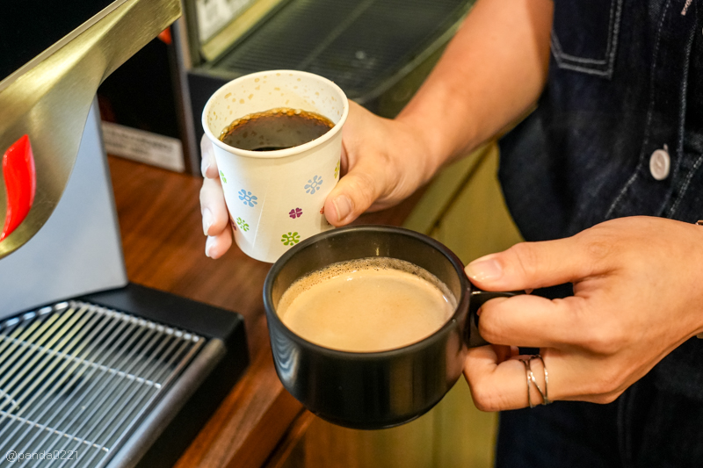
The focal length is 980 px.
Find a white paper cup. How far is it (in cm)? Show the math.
Pixel: (278, 174)
Endpoints: (272, 262), (281, 70)
Size in the image = √((281 − 272)² + (262 − 70)²) = 192 px
Physical size ≈ 9.9 cm
Distance = focal length × physical size / size in the image = 980 × 9.9 / 192 = 50.5 cm
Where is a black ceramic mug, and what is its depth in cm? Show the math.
Pixel: (373, 371)
Endpoints: (293, 394), (462, 268)
Size in the image = √((462 − 293)² + (394 − 268)²) = 211 px
Physical size ≈ 9.6 cm
Distance = focal length × physical size / size in the image = 980 × 9.6 / 211 = 44.6 cm
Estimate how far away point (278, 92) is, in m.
0.528
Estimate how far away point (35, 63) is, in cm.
40.0
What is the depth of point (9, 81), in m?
0.390
